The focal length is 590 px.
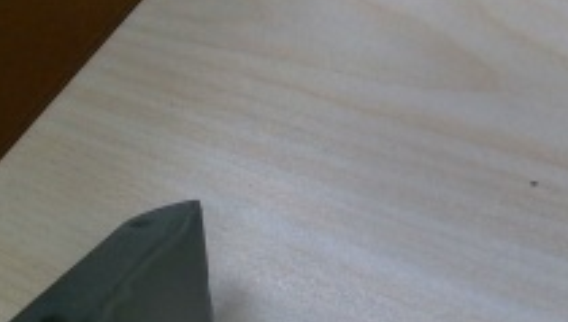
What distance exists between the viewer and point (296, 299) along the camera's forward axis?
10.5cm

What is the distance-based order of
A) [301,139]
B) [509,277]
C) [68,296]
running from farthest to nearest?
[301,139] → [509,277] → [68,296]

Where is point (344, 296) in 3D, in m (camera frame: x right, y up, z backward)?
(0.011, -0.024, -0.104)

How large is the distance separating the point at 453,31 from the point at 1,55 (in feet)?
0.314

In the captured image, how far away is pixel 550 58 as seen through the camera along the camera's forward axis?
0.409ft

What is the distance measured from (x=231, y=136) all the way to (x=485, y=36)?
0.201 ft

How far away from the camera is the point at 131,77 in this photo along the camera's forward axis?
0.140 m

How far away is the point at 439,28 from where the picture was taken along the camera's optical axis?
0.134 m

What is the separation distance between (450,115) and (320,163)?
29mm

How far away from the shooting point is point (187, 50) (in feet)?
0.463

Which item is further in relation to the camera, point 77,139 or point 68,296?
point 77,139

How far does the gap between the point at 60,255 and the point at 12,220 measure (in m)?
0.020

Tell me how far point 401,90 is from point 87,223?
0.067 meters

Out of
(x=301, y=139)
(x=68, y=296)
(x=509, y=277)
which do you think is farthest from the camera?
(x=301, y=139)

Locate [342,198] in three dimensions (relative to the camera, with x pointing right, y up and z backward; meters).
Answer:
(0.012, -0.007, -0.114)

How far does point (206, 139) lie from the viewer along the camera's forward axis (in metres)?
0.127

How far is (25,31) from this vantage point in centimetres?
13.6

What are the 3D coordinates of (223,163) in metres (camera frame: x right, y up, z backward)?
(-0.012, -0.001, -0.123)

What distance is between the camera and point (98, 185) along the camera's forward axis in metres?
0.125

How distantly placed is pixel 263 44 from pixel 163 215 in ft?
0.205

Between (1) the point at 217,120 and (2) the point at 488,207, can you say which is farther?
(1) the point at 217,120

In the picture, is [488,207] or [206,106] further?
[206,106]

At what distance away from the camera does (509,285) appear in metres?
0.099
